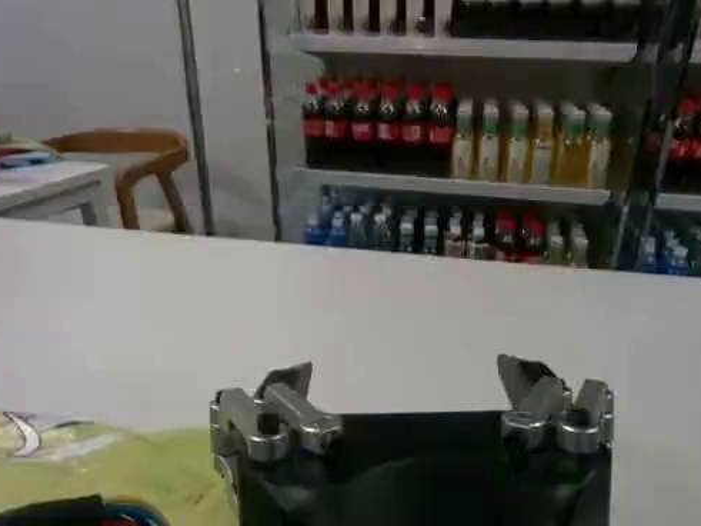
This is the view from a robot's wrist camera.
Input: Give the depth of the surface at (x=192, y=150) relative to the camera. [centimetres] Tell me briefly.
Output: In camera coordinates, the surface at (x=192, y=150) has a depth of 212.8 cm.
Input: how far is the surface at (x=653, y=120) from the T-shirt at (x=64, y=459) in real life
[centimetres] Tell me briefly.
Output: Straight-line distance, the T-shirt at (x=64, y=459) to the surface at (x=653, y=120): 121.9 cm.
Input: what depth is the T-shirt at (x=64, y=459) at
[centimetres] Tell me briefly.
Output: From the viewpoint of this photo, the T-shirt at (x=64, y=459) is 33.1 cm away.
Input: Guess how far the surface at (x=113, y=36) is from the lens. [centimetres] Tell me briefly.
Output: The range from the camera to the surface at (x=113, y=36) is 204.9 cm.
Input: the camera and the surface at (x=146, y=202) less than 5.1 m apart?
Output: Yes
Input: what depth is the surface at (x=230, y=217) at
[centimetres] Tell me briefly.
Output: The distance from the camera to the surface at (x=230, y=217) is 220.9 cm.
